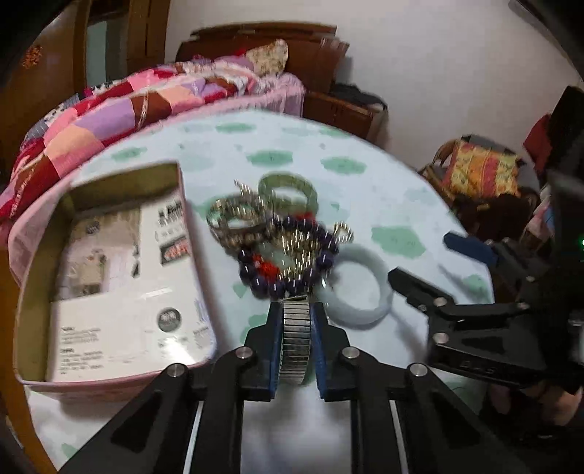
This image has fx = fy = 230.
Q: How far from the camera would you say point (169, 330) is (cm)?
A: 13
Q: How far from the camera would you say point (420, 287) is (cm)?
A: 13
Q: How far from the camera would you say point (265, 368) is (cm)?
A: 7
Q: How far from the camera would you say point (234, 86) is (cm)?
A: 99
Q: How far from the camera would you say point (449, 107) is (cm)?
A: 113
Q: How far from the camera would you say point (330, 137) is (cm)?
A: 37
